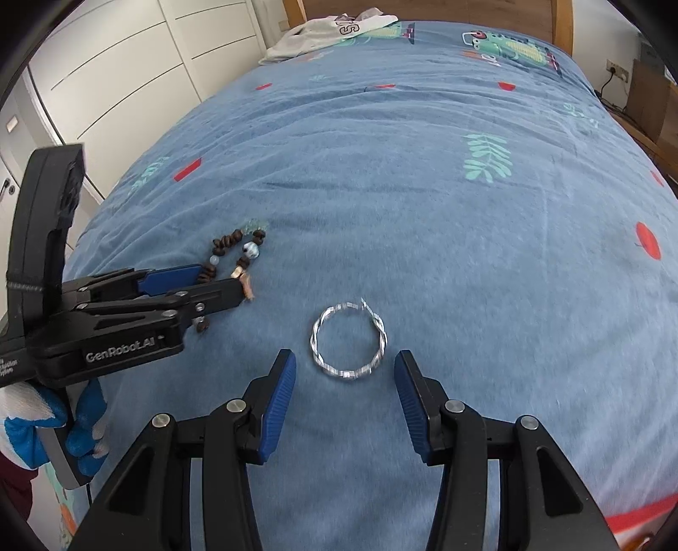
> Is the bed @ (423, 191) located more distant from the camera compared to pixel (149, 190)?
No
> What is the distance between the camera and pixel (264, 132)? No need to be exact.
28cm
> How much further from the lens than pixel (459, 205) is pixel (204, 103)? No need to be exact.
43cm
